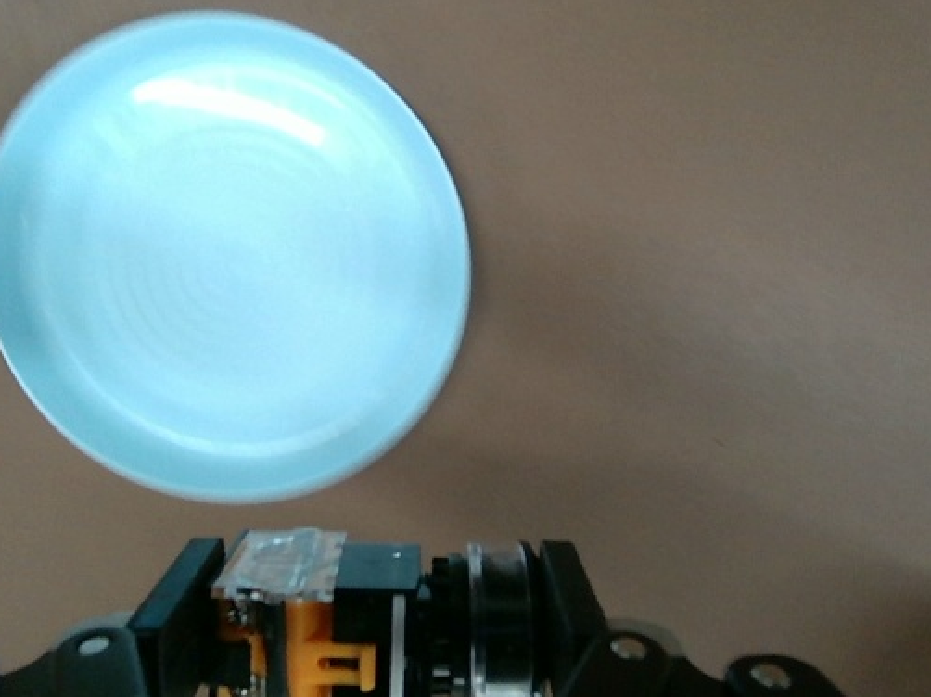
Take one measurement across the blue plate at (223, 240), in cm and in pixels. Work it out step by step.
True size ≈ 18.8 cm
Edge pixels: (222, 13), (222, 501)
Size in the image = 501 - 13 = 488 px
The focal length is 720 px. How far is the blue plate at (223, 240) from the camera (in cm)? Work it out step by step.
Distance = focal length · true size / size in the image = 720 · 18.8 / 488 = 27.7 cm
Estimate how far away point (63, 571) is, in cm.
31.4
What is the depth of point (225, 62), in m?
0.27
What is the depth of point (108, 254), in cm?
28.2
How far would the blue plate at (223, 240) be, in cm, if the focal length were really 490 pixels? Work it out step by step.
Distance = focal length · true size / size in the image = 490 · 18.8 / 488 = 18.9 cm
